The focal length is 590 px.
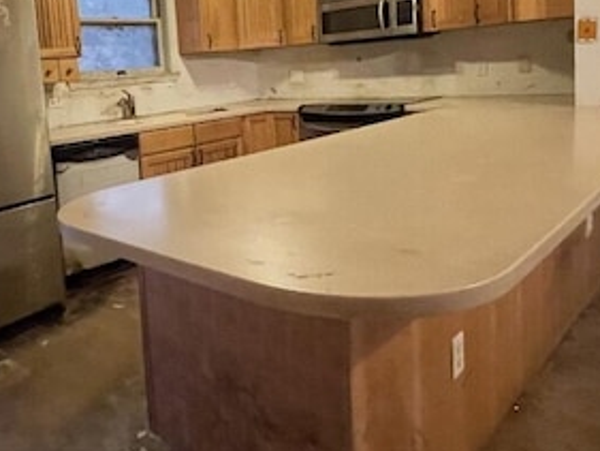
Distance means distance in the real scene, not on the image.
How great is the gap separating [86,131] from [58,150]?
13.1 inches

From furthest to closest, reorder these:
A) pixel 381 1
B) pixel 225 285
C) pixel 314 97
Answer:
pixel 314 97
pixel 381 1
pixel 225 285

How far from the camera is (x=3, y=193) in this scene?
2.57 metres

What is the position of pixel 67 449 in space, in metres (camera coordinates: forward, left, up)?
(1.95, 0.78, -0.73)

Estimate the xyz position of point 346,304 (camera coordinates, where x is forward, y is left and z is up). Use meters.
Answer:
(0.79, -0.05, -0.09)

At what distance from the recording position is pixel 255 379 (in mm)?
1404

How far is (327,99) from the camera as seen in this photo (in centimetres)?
470

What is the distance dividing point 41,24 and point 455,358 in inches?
110

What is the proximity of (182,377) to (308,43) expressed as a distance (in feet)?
11.6

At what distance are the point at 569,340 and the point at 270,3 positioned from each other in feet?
10.1

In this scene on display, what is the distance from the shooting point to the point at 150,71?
4.20m

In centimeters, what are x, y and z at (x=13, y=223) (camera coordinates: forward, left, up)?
(264, 138, 0)

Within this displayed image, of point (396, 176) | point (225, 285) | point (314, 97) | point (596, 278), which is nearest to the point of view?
point (225, 285)

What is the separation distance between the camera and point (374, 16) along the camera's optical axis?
3.95 meters

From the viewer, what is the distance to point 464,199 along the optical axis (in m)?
1.31

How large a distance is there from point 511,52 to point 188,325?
131 inches

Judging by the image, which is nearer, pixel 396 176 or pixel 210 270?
pixel 210 270

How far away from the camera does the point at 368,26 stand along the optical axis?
4009mm

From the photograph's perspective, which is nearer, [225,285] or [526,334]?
[225,285]

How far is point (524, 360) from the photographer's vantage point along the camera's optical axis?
229cm

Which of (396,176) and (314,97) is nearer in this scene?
(396,176)

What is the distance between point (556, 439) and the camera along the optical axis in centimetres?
210

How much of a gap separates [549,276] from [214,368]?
1.47 meters
